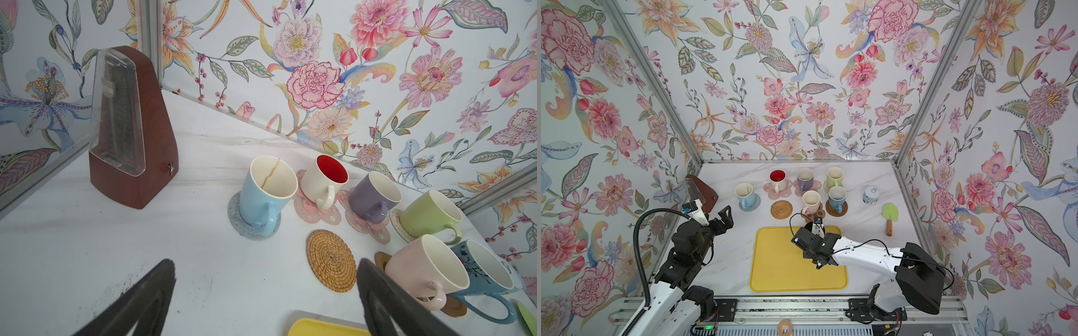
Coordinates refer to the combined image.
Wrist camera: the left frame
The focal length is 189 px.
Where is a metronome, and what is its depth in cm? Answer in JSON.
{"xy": [157, 162], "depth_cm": 29.4}
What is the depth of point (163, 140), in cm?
28.9
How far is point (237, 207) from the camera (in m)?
0.36
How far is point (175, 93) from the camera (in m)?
0.55
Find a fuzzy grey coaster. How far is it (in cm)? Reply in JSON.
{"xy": [233, 213], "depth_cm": 34.9}
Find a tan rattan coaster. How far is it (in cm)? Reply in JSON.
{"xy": [330, 260], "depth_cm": 35.8}
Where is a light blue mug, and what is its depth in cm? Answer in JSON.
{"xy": [255, 200], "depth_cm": 29.1}
